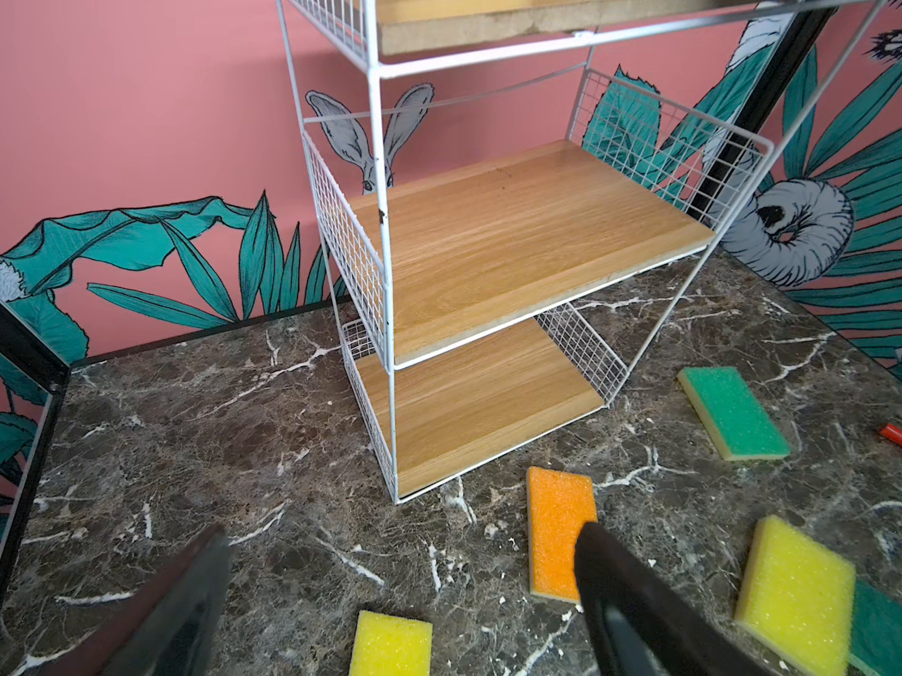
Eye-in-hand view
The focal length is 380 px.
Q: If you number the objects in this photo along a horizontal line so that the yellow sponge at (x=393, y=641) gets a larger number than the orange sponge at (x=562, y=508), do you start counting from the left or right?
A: right
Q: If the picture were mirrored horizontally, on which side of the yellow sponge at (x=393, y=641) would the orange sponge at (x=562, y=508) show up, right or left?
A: left
